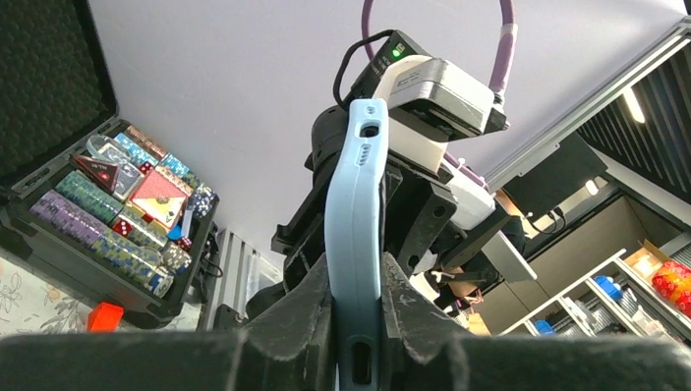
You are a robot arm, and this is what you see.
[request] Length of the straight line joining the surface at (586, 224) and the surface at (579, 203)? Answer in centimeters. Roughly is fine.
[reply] 24cm
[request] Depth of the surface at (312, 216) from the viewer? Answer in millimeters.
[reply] 266mm
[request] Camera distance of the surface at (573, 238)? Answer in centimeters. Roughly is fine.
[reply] 433cm
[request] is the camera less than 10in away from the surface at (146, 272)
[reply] no
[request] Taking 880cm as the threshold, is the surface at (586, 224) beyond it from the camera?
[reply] no
